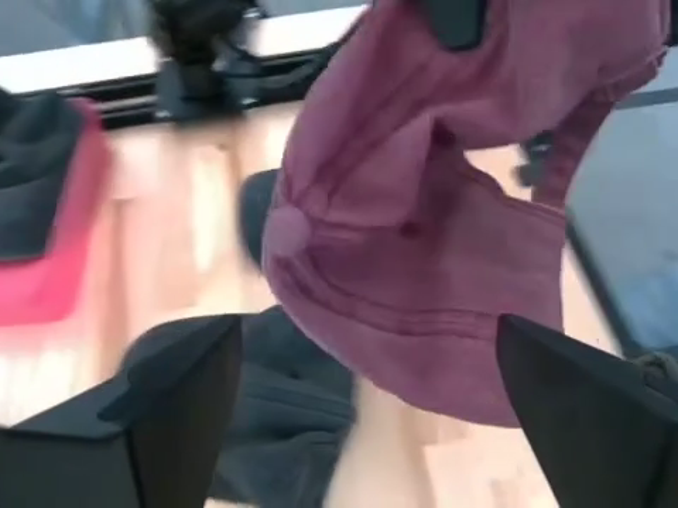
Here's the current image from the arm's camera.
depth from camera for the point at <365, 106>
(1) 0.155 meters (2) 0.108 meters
1
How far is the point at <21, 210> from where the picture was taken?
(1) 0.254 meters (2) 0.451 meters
2
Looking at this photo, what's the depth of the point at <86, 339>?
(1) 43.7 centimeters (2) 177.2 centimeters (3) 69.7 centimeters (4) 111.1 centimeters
1
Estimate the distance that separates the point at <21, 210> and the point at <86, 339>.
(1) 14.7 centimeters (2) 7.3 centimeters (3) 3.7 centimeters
1
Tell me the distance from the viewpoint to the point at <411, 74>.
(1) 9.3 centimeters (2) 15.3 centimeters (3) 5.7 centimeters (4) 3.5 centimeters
2
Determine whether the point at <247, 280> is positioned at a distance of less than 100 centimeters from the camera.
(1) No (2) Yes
2
